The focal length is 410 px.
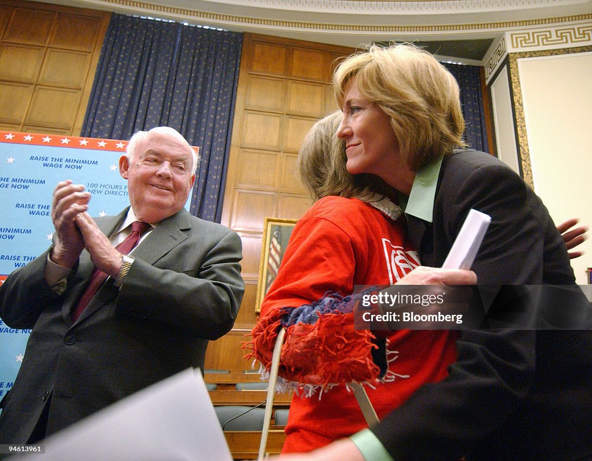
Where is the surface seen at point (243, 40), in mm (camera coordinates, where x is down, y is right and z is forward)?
(-2501, -689, 5441)

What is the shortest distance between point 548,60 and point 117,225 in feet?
17.1

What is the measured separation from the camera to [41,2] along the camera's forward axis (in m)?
5.23

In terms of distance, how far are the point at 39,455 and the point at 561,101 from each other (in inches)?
217

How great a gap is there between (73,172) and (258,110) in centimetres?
279

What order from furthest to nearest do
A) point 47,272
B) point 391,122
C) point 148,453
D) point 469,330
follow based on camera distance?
point 47,272
point 391,122
point 469,330
point 148,453

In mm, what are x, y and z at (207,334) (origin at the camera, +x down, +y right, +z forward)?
(303, -257, 1206)

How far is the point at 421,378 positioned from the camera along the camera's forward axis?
70cm

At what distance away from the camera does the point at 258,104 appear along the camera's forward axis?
205 inches

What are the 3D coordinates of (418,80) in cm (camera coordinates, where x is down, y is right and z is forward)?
(-34, 28, 94)

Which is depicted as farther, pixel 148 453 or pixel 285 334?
pixel 285 334

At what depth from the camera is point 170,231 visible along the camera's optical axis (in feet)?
4.54

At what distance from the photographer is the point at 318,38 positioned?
5.59 m

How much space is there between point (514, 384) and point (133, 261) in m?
0.99

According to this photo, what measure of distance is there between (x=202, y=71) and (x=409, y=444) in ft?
17.6

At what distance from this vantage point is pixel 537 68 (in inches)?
189

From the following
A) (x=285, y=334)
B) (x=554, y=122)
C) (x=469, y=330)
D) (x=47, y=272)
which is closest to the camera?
(x=469, y=330)

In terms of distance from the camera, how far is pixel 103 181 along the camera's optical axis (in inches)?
112

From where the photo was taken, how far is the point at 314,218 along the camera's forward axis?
84 centimetres

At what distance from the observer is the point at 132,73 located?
4.99 m

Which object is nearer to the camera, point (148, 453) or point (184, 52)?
point (148, 453)

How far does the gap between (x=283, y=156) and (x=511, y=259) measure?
4.60 m

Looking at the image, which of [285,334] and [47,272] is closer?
[285,334]
